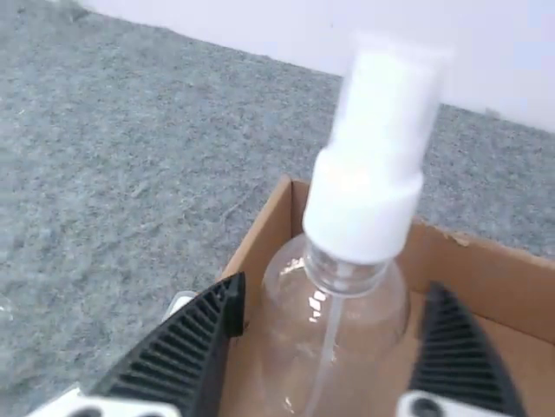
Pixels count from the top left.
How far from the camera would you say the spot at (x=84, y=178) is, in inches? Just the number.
13.2
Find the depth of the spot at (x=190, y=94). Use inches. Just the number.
16.3
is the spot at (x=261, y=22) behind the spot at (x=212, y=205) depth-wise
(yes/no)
Yes.
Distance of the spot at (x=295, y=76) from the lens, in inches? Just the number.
17.4
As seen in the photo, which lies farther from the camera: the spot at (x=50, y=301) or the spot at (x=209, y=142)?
spot at (x=209, y=142)
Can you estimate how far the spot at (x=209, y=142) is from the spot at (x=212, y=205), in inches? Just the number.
3.0
